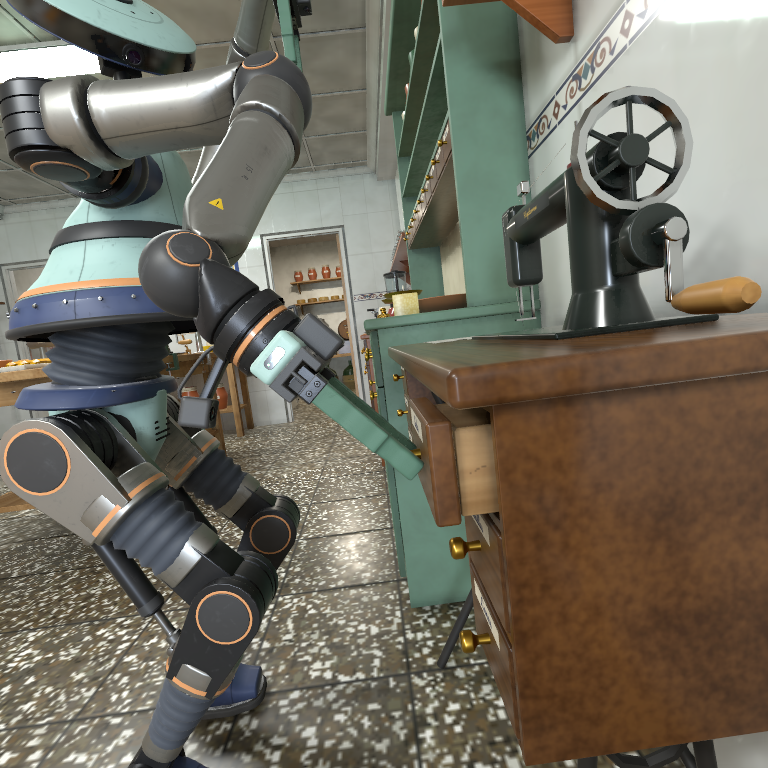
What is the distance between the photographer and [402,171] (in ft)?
7.941

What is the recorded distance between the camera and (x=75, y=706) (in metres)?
1.047

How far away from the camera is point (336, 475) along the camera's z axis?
2632 mm

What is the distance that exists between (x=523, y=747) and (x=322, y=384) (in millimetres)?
305

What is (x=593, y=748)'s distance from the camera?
0.314 meters

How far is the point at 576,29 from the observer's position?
84.8cm

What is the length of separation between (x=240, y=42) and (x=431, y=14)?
857 millimetres

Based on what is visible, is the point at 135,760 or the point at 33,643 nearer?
the point at 135,760

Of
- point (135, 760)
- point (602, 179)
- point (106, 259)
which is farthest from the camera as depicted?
point (135, 760)

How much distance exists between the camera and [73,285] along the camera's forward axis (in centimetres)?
61.2

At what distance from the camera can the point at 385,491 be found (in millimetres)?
2257

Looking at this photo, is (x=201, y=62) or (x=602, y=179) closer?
(x=602, y=179)

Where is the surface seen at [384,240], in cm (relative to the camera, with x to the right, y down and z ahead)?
(0.5, -154.5, 458.5)

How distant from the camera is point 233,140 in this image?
1.271ft

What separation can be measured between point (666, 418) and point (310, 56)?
3.239m

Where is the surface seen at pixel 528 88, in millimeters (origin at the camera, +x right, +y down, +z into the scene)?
(371, -759, 1094)

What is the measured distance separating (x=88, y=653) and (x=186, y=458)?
0.843m

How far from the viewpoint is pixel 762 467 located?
0.296 m

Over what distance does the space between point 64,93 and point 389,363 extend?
846 mm

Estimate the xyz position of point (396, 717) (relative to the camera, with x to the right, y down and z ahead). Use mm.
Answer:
(27, 713, 911)

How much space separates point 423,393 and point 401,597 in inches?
28.78

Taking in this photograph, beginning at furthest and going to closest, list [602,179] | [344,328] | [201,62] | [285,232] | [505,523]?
[344,328], [285,232], [201,62], [602,179], [505,523]

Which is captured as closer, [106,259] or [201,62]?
[106,259]
